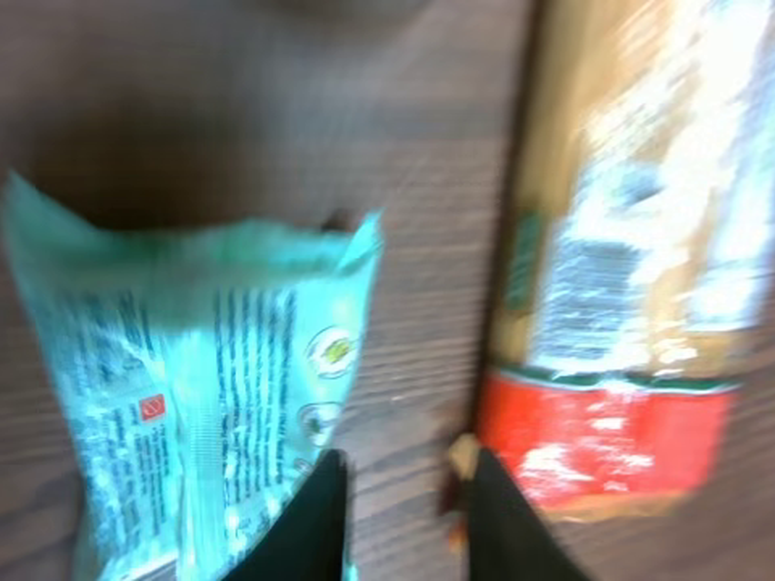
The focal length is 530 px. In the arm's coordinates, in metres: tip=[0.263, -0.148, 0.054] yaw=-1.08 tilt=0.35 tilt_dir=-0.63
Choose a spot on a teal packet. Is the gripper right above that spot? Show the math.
Teal packet: pixel (201, 323)
Spot straight below the gripper: (347, 384)
Error right in the image ≈ -0.032 m
Error up in the image ≈ 0.021 m
Image right, in the arm's axes = (cos(yaw), sin(yaw)) = (cos(-1.08), sin(-1.08)) = (0.471, -0.882)
Image up, in the arm's axes = (-sin(yaw), cos(yaw)) = (0.882, 0.471)
Move = error right · image right + error up · image up = -0.032 · (0.471, -0.882) + 0.021 · (0.882, 0.471) = (0.003, 0.038) m
New position = tip + move = (0.263, -0.148) + (0.003, 0.038) = (0.266, -0.110) m
Distance to move = √(0.003² + 0.038²) = 0.038 m
Lined up (within 0.02 m)? 0.038 ≥ 0.02, so no
